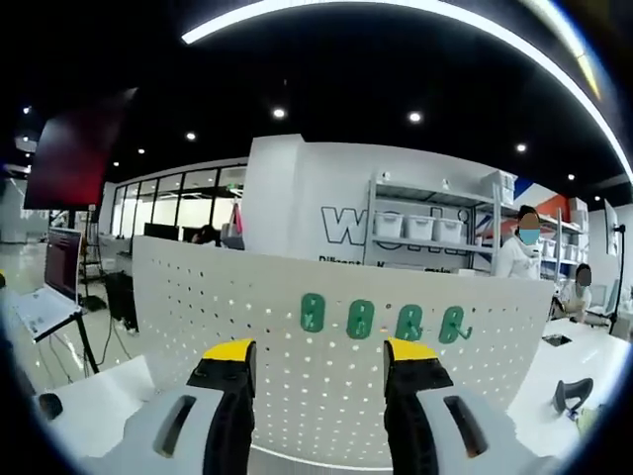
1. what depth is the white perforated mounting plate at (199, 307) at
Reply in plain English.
Somewhere near 0.246 m.
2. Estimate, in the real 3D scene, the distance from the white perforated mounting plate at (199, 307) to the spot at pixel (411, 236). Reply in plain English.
Estimated: 2.040 m.
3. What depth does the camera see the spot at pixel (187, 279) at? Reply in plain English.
0.250 m.
